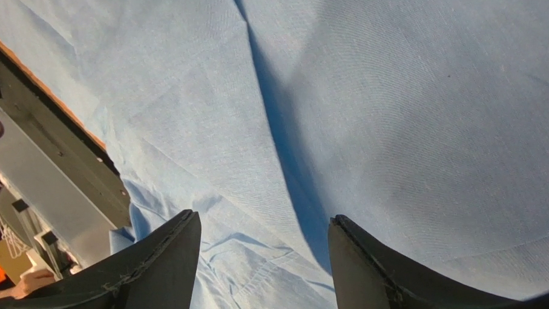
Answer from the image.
**Question:** What's the distance from my viewpoint to point (196,204) in cm? Answer in JSON.
**Answer:** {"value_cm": 32.3}

**Question:** Give the 3D distance separating point (196,204) and point (450,103). Use cm. Answer in JSON.
**Answer:** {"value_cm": 22.7}

**Question:** What is the depth value of point (450,103) in cm? Answer in JSON.
**Answer:** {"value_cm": 14.8}

**Question:** Based on this photo, what's the distance between point (266,3) and point (393,260) in cm? Answer in JSON.
**Answer:** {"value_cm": 12.9}

**Question:** In this image, which is closer: point (525,2) or point (290,300)? Answer in JSON.
**Answer:** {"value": "point (525,2)"}

**Question:** Please tell me the depth of point (393,260) as seen from the camera. Use cm. Answer in JSON.
**Answer:** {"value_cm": 9.5}

